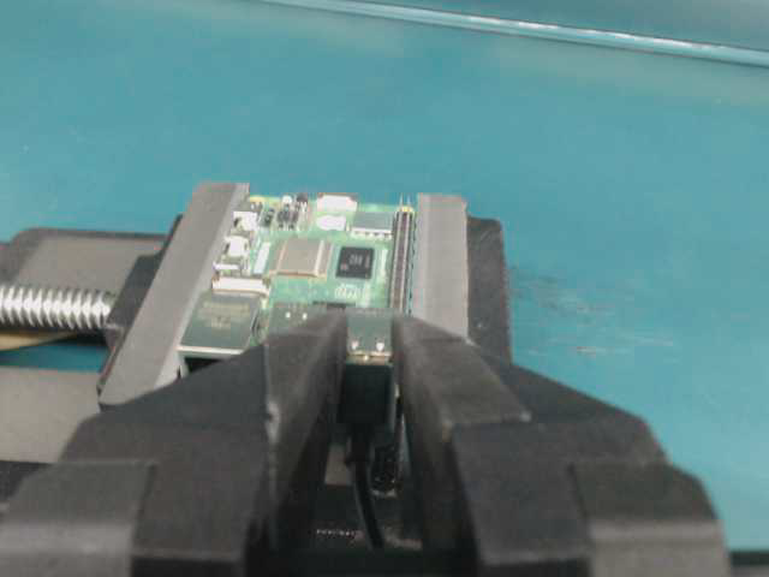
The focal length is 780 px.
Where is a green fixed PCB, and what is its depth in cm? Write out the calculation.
Position in the image: (300, 257)
Edge pixels: (212, 282), (409, 276)
Span in pixels = sqrt((409 - 212)^2 + (282 - 276)^2) = 197 px
True span ≈ 5.8 cm
Distance from the camera = focal length * true span / span in pixels = 780 * 5.8 / 197 = 23.0 cm
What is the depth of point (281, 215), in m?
0.255
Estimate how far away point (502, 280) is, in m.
0.246
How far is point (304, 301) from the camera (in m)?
0.223
